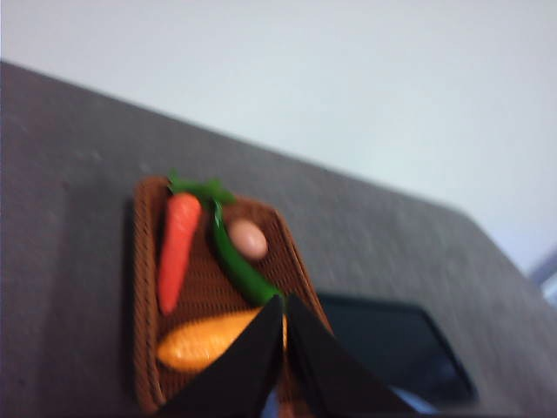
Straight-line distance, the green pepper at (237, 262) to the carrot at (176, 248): 8 cm.
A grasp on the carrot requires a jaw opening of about 3 cm.
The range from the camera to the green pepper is 47 cm.
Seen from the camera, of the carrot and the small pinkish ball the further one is the small pinkish ball.
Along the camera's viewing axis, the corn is 34 cm out.
